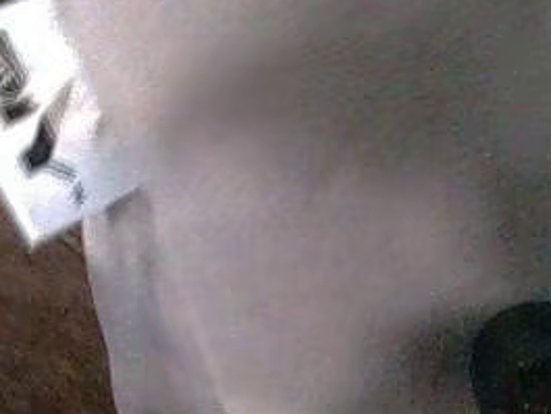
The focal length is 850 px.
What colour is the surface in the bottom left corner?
Dark brown

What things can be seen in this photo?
A large blurry greyish-pink surface, a white piece with dark markings, a brown surface and a dark rounded shape.

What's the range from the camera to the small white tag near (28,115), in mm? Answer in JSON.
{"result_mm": 114}

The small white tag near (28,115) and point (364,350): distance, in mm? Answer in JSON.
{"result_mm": 54}

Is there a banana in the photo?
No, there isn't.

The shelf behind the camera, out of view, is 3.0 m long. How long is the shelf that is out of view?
3.0 m

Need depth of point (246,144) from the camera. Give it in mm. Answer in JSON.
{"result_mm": 101}

